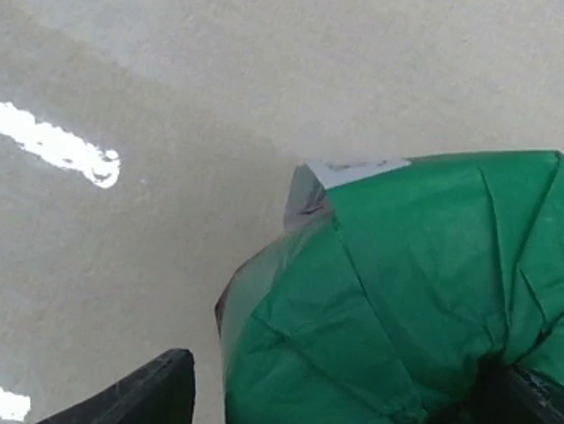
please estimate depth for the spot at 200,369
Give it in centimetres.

approx. 22.3 centimetres

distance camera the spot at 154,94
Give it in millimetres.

approx. 225 millimetres

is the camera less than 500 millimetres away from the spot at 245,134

yes

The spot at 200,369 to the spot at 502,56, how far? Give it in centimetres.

approx. 16.0 centimetres

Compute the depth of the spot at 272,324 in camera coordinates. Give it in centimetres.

approx. 11.8 centimetres

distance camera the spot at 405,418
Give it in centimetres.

approx. 11.5 centimetres

